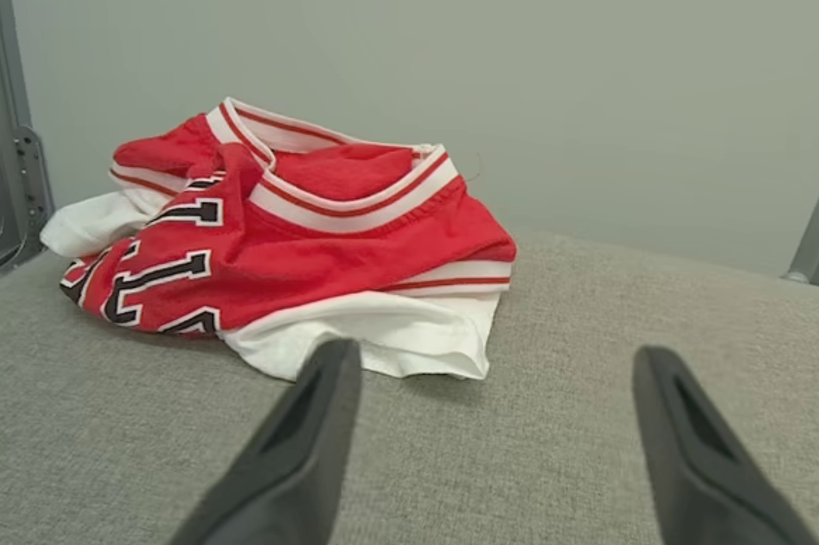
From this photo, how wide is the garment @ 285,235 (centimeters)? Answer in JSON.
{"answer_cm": 22}
